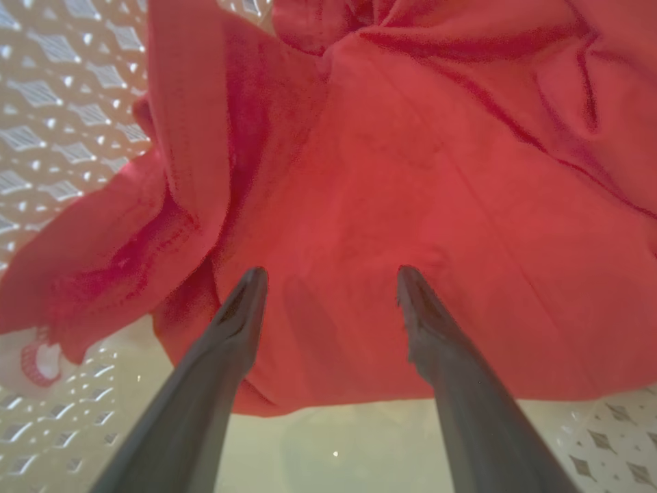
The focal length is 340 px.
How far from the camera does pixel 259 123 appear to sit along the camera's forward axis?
0.117 m

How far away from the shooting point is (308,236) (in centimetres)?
12.7

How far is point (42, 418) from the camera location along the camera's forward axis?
12.6cm

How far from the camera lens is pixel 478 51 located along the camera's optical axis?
106mm

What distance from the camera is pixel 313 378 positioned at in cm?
13.9

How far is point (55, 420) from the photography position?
0.131m

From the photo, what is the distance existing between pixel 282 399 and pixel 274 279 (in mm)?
53

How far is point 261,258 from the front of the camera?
0.134 metres

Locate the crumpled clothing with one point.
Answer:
[454,206]

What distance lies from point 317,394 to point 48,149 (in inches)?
4.95

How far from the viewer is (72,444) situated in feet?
0.451

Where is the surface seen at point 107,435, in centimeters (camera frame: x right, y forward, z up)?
(-9.6, 14.8, -8.2)

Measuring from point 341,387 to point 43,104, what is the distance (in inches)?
5.39

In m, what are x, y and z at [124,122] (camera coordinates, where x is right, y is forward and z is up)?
(-0.066, 0.109, 0.040)
